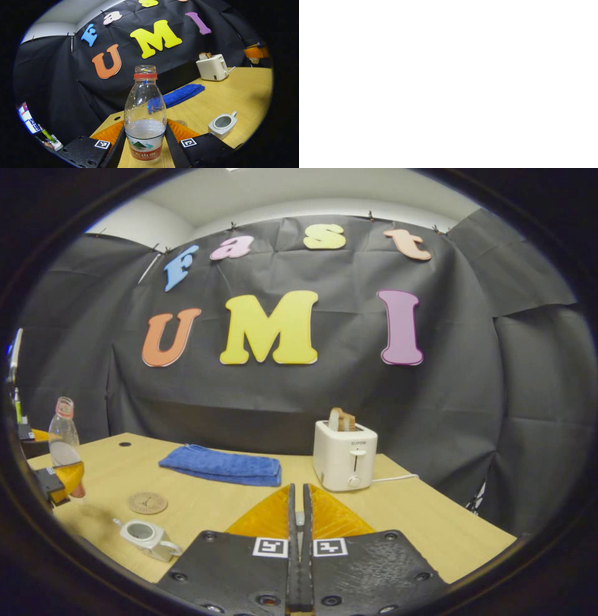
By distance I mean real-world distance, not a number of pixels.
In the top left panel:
Work out how far the spot at pixel x=172, y=70 is from the spot at pixel x=209, y=97. Around 13.6 in, point to point.
what is distance of the spot at pixel x=209, y=97 to the camera The depth is 12.7 in.
Can you tell how far the spot at pixel x=117, y=140 is from the camera? 2.9 in or so.
What distance separates the spot at pixel x=110, y=44 from the camera? Close to 24.2 in.
